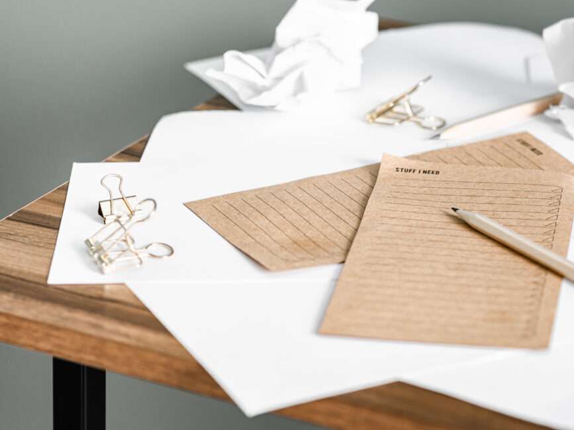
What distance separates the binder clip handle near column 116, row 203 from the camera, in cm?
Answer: I'd say 63.1 cm.
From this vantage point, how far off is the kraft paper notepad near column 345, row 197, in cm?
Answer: I'd estimate 65.3 cm.
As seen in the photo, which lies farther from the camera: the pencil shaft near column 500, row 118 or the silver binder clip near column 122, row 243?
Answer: The pencil shaft is deeper.
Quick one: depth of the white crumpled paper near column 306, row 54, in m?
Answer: That's 0.785 m.
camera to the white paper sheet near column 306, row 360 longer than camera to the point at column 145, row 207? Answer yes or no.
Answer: no
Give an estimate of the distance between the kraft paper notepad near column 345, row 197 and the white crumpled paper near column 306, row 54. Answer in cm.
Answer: About 16.3 cm apart.
